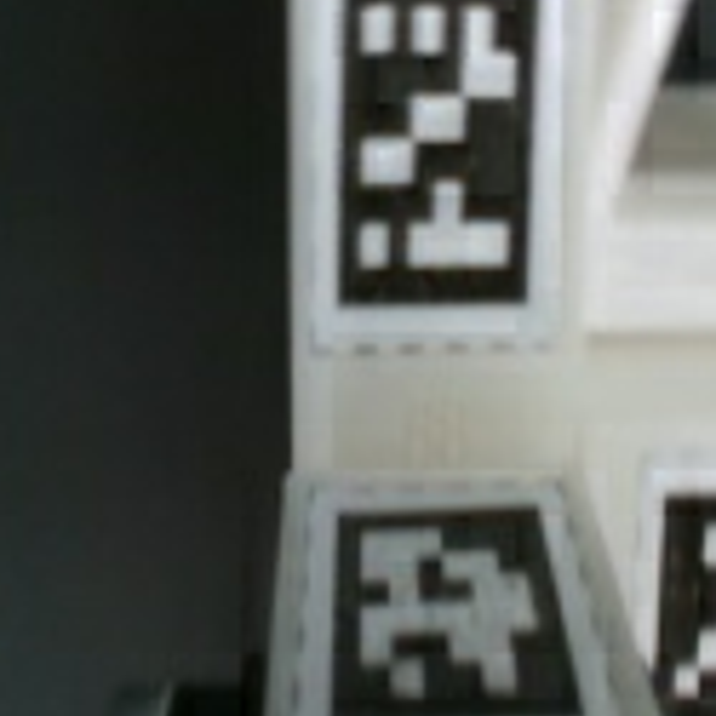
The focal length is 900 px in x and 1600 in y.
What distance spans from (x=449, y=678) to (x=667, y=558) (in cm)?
4.2

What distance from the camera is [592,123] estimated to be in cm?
10.0

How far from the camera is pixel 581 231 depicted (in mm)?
95

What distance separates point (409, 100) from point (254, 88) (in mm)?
97

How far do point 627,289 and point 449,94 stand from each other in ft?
0.09

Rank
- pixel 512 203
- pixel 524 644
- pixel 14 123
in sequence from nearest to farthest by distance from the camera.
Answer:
pixel 524 644, pixel 512 203, pixel 14 123

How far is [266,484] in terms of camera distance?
0.20 metres

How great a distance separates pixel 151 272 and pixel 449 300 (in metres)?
0.11

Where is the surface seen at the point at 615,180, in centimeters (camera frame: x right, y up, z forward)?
(2.9, 1.1, 10.1)

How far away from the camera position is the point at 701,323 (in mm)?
105

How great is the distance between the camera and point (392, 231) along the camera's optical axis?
94 mm

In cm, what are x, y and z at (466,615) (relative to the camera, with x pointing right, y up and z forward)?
(0.9, -1.2, 7.5)

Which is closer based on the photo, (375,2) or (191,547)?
(375,2)

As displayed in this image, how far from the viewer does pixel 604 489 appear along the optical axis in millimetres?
101

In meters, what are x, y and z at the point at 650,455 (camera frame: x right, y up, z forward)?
(0.032, -0.006, 0.100)

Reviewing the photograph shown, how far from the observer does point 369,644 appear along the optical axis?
0.07m

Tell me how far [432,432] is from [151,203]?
105 mm

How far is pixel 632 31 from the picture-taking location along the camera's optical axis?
0.10m

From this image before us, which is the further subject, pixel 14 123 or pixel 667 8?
pixel 14 123

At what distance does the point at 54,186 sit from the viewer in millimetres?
186

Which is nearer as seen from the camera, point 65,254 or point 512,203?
point 512,203

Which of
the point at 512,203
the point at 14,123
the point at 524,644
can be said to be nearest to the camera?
the point at 524,644
